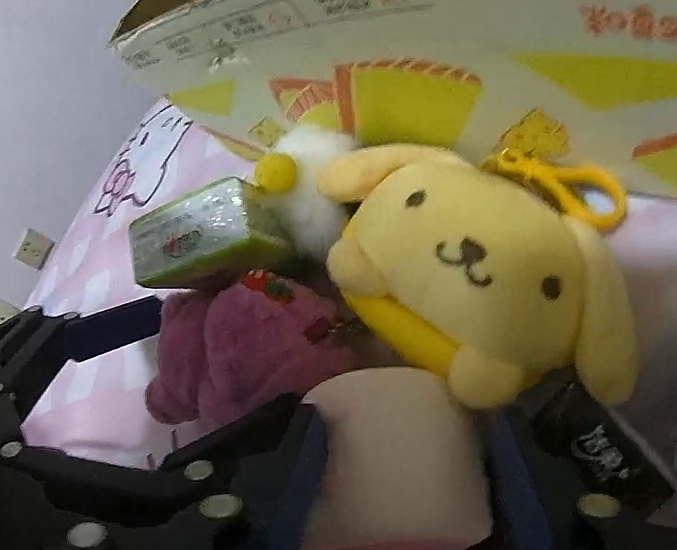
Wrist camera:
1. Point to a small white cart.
This image doesn't seem to have a small white cart in it.
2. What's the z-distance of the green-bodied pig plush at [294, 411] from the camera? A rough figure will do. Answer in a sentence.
I can't answer that: there isn't a green-bodied pig plush in the photo.
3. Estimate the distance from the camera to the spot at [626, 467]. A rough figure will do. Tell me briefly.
Somewhere near 10 cm.
